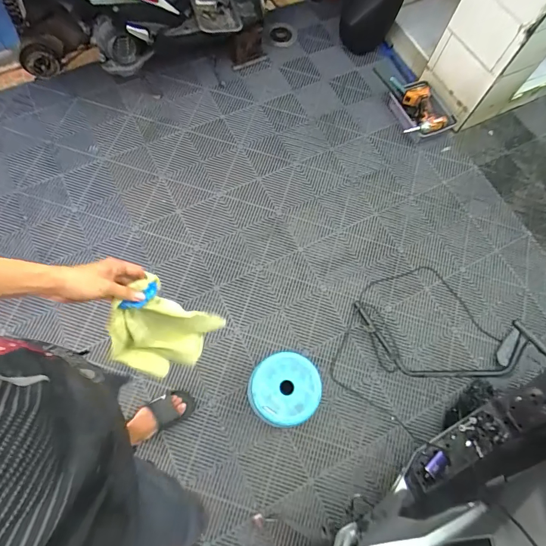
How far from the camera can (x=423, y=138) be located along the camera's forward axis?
1.72m

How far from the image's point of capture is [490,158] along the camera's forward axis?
177.1cm

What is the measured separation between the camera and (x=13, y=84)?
1.86 metres

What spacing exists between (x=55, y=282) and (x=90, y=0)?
137.8 cm

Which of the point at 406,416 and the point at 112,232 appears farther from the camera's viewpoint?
the point at 112,232

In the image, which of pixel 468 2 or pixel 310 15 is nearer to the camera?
pixel 468 2

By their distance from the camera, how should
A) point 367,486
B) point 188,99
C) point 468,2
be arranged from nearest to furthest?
point 367,486 → point 468,2 → point 188,99

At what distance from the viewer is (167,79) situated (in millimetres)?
1856

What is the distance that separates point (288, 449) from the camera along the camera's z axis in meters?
1.30

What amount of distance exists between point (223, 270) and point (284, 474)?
0.81m

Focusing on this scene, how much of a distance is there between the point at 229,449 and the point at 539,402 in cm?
98.9

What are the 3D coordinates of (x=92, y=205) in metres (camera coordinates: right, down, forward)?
(-0.808, -0.300, 1.606)

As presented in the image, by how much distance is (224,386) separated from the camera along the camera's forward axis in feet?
4.45

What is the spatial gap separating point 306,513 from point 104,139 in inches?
71.45

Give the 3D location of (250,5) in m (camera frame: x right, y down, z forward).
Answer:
(-0.104, -1.212, 1.626)

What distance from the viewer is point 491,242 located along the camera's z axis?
5.384 ft

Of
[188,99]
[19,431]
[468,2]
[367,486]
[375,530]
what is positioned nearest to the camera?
[19,431]

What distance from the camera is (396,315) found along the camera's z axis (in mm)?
1498

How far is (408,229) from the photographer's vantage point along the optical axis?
1.63 m

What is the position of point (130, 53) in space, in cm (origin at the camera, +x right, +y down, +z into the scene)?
(-61.2, -94.6, 154.8)

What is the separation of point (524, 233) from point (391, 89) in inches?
38.18

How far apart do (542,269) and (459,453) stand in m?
1.01

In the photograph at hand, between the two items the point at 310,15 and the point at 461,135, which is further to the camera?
the point at 310,15
